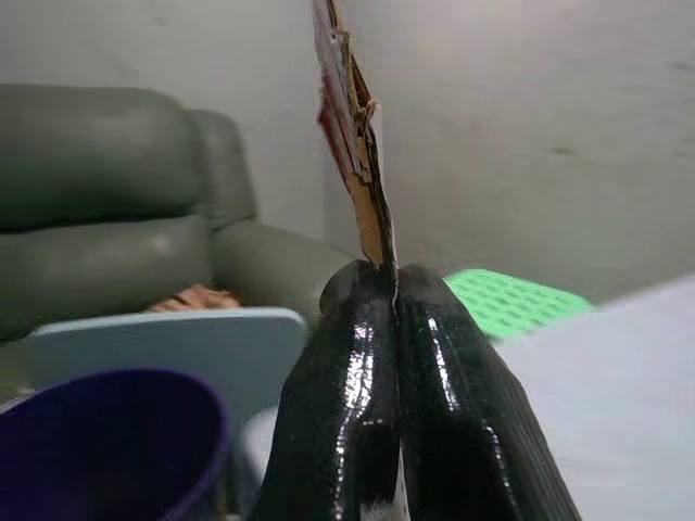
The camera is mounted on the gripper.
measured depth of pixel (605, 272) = 84 cm
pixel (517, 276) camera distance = 99 cm
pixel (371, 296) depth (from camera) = 8 cm
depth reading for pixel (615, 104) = 81 cm
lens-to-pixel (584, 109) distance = 84 cm
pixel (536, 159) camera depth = 92 cm
